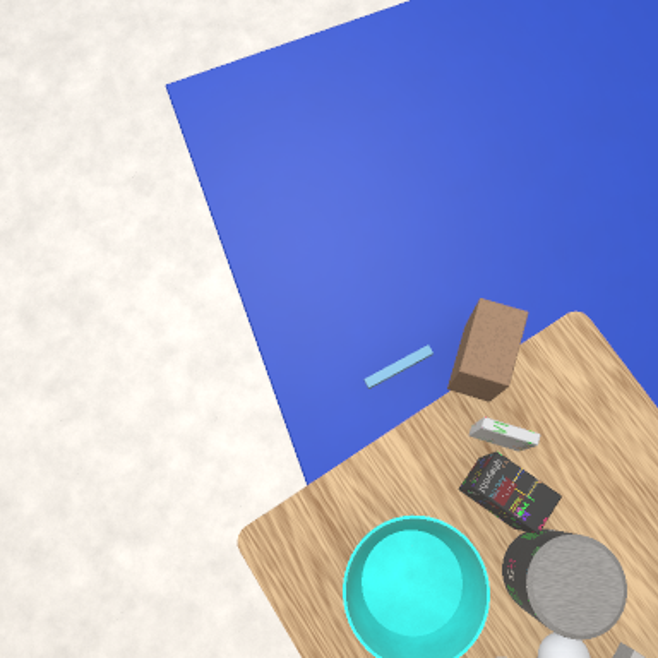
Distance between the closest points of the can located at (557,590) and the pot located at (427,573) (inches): 0.8
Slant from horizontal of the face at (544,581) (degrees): 0
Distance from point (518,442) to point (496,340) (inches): 3.6
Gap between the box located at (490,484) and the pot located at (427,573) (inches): 1.2
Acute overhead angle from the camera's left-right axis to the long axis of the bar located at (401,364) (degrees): 28
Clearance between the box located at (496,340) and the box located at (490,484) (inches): 2.1
